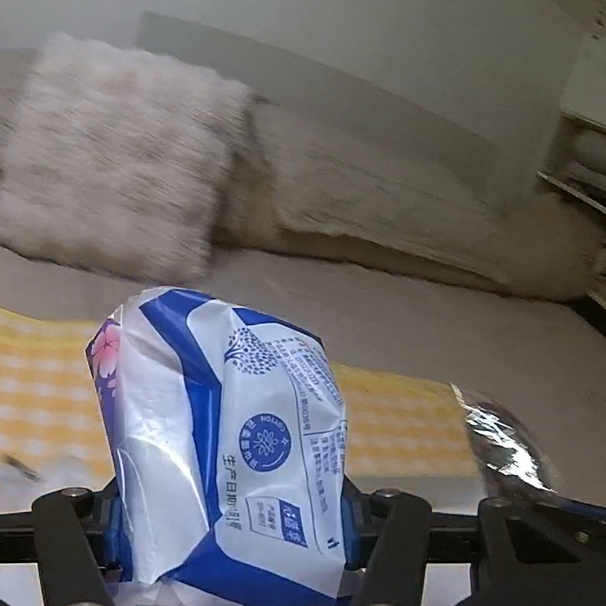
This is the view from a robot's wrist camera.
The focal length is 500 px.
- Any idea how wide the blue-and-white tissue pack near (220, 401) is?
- 5.8 cm
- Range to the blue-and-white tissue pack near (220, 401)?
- 11.9 cm
